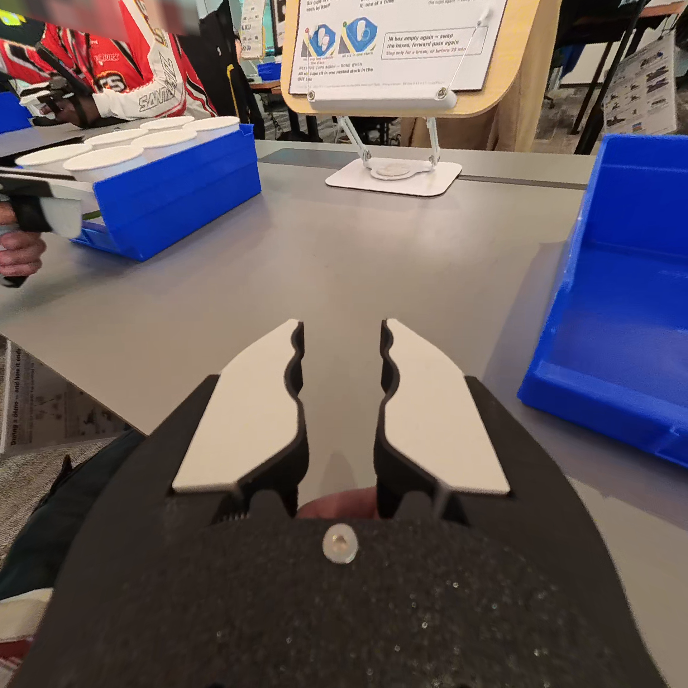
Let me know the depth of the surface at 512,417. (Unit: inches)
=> 3.1
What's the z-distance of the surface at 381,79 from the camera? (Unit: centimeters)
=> 39.1
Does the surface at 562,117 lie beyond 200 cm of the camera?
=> yes
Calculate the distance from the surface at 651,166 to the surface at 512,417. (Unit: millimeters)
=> 375
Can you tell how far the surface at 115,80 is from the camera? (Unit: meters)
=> 0.987
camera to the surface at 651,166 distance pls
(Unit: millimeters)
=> 279
